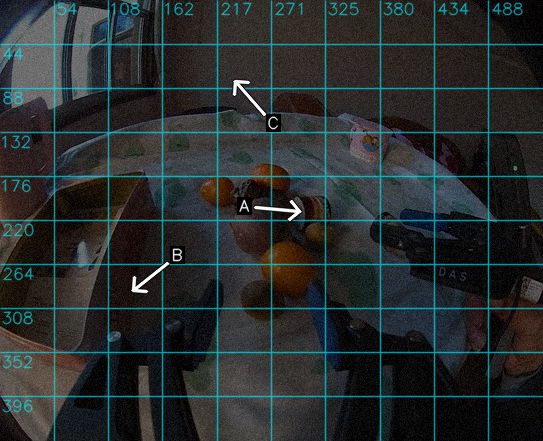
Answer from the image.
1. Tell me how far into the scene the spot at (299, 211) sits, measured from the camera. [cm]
19.6
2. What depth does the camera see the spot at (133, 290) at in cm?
13.5
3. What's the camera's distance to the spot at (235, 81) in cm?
193.8
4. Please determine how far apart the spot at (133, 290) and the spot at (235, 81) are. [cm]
255.7
